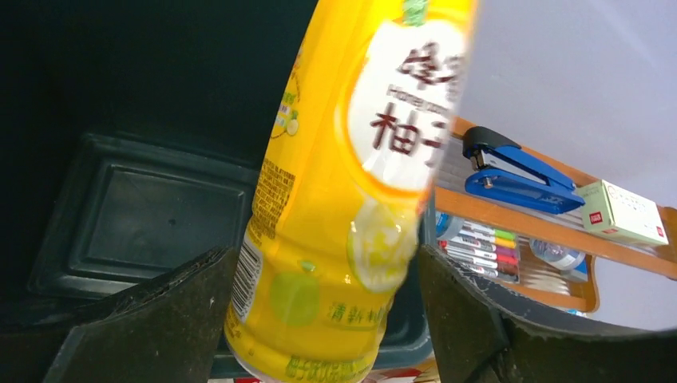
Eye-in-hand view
1. A laser rangefinder at the camera fires one pulse that strikes both the yellow bottle at (360, 133) and the blue stapler. Does the reflection off the yellow bottle at (360, 133) come back later?
no
2. If this photo were mirrored top-to-bottom, would the yellow bottle at (360, 133) appear on the left or right of the blue stapler?
left
3. If the robot exchanged the positions of the yellow bottle at (360, 133) and the blue stapler, would the yellow bottle at (360, 133) appear on the right or left of the blue stapler?
right
4. With depth measured from the camera, does `depth(the yellow bottle at (360, 133)) > depth(the blue stapler)` hold?
no
